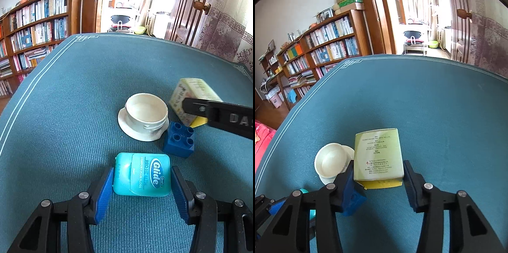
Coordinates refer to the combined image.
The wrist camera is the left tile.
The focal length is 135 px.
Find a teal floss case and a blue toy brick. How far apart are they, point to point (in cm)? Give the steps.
Teal floss case: pixel (142, 175), depth ≈ 10.8 cm
Blue toy brick: pixel (179, 140), depth ≈ 13.3 cm
Gap in the image plane ≈ 4.7 cm
Depth gap = 13.3 - 10.8 = 2.5 cm
Distance = √(gap in the image plane² + depth gap²) = √(4.7² + 2.5²) = 5.3 cm
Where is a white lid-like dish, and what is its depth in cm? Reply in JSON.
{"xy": [145, 118], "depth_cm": 14.4}
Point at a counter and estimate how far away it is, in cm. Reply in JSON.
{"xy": [55, 111], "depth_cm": 15.3}
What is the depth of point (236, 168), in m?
0.149
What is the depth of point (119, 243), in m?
0.087
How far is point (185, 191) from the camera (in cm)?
8.3
